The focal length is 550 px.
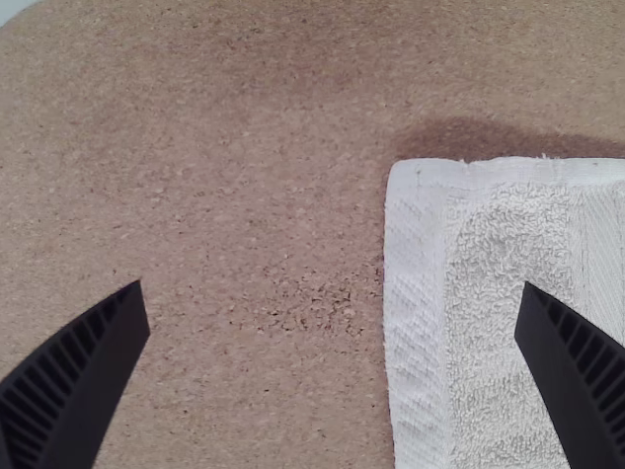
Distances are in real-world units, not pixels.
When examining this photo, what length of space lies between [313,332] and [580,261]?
8.8 cm

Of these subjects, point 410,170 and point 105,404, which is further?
point 410,170

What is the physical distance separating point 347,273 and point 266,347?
3.2 cm

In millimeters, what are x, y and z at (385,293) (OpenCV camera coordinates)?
(21, 17, 156)

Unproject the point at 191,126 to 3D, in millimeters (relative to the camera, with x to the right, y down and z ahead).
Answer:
(-36, -32, 157)

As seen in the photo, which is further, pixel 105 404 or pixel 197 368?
pixel 197 368

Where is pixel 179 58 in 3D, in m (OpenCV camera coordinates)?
(-0.042, -0.055, 0.158)

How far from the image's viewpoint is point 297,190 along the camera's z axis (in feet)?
0.514

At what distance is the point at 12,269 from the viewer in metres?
0.152

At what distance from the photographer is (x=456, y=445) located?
155 millimetres

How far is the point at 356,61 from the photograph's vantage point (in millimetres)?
160

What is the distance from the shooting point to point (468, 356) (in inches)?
6.12

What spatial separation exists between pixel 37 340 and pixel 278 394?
81 millimetres

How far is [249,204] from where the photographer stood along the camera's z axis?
0.511 feet

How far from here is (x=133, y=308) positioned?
4.89 inches

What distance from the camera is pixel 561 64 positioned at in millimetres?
163

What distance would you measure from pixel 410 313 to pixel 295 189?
0.160 ft

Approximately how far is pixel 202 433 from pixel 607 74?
0.606 feet

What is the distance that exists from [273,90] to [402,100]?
3.9 centimetres

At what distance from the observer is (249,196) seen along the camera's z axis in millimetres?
156

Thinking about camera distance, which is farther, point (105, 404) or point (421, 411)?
point (421, 411)
